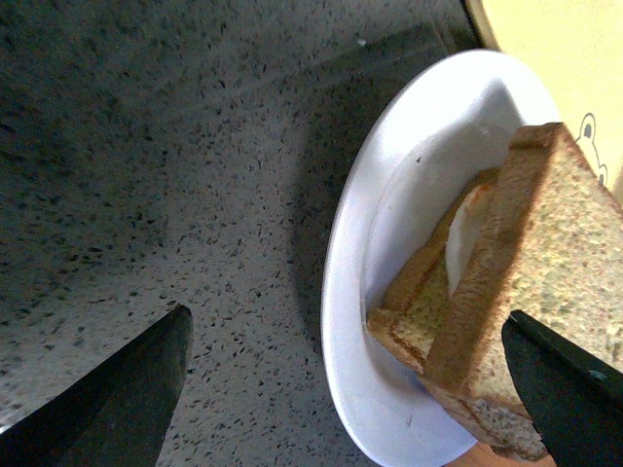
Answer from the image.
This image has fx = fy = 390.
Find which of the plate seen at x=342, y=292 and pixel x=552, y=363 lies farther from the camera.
the plate seen at x=342, y=292
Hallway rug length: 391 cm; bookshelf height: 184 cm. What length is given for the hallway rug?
The hallway rug is 391 cm long.
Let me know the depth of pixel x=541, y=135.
157mm
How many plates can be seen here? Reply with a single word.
One
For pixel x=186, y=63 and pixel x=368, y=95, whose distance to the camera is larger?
pixel x=368, y=95
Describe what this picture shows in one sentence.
Two dark gripper fingers are at the edge of the view, near a white plate of toasted bread on a dark, speckled surface.
